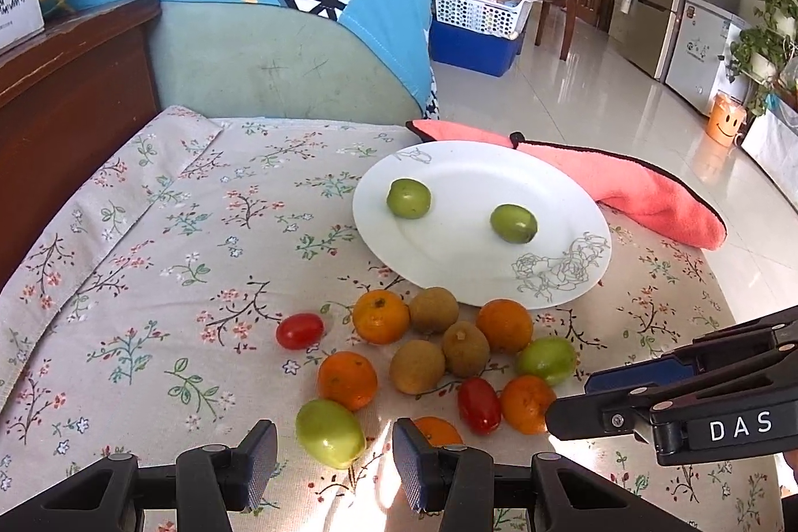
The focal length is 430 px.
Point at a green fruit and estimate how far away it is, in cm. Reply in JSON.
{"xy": [328, 431], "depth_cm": 19.3}
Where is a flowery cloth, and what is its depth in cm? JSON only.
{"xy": [129, 332], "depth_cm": 25.7}
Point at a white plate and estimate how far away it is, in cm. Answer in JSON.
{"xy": [450, 248], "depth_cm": 29.6}
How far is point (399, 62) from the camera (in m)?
0.391
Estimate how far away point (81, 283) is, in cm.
28.4
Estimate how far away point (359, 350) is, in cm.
24.6
